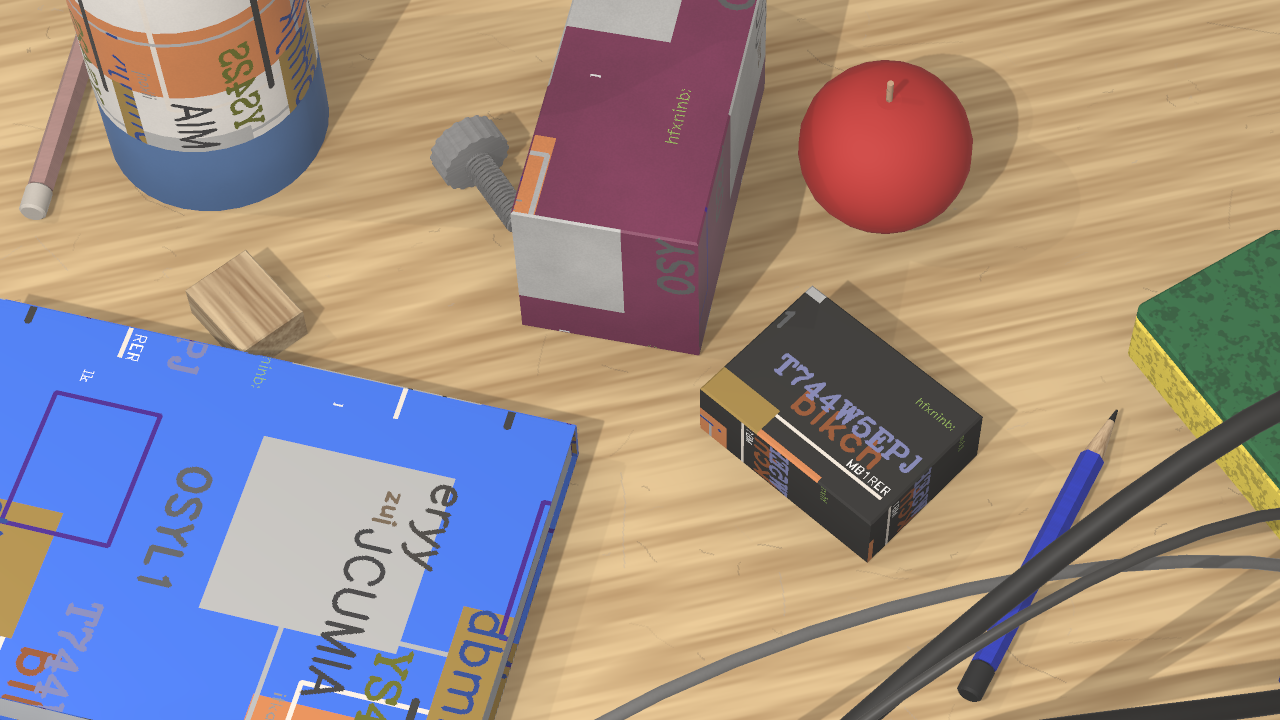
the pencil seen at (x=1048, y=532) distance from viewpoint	1.061m
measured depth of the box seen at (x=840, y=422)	1.062m
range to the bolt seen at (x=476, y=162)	1.139m
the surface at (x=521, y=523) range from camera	1.053m
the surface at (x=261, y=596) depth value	1.040m
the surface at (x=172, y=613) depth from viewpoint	1.037m
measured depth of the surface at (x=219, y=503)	1.060m
